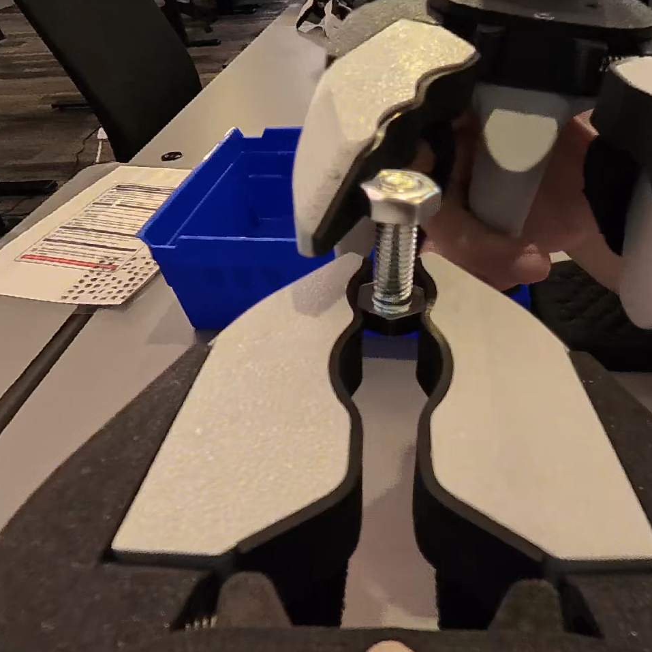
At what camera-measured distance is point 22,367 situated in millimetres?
493

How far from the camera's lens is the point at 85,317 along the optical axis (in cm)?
53.5

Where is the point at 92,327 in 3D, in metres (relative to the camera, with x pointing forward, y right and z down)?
(0.521, -0.199, -0.004)

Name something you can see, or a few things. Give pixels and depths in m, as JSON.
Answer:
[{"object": "nut", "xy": [390, 304], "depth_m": 0.108}, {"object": "black chair", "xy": [82, 21], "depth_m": 1.100}, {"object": "blue bin", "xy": [223, 247], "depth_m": 0.411}, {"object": "silver hex bolt", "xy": [396, 241], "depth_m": 0.099}, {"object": "printed sheet", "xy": [82, 247], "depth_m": 0.629}]

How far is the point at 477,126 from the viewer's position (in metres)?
0.167

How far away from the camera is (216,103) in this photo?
3.435 feet

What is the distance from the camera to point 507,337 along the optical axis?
9.5 cm

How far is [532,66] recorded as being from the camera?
152 mm

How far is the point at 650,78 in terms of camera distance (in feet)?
0.405

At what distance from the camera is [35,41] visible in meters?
4.607
